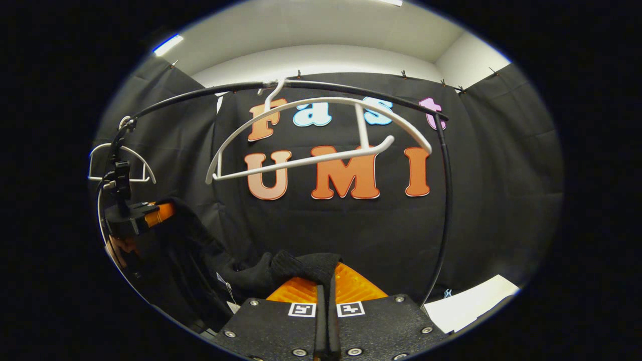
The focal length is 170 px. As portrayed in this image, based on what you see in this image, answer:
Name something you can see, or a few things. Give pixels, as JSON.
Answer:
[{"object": "garment", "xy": [281, 265]}, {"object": "hanger", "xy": [321, 135]}]

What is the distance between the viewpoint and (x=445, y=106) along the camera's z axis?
0.754 meters

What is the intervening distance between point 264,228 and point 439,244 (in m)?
1.104

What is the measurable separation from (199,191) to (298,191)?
2.311 ft

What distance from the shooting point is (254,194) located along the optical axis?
100.2cm

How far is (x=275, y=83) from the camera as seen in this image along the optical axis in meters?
0.225

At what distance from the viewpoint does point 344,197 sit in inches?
34.41

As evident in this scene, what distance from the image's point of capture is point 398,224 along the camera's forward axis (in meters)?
0.787

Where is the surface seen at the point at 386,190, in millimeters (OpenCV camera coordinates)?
(353, 37, 831)

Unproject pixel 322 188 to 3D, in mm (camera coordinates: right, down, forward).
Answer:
(3, 29, 907)

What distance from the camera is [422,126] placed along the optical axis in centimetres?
79.7

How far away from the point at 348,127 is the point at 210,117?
1.055 metres

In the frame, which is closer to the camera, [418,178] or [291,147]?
[418,178]

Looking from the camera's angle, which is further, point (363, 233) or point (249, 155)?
point (249, 155)

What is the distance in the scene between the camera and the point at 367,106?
158 mm

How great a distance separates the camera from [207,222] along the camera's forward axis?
0.855 metres

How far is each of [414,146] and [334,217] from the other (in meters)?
0.667

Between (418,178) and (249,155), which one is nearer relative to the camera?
(418,178)
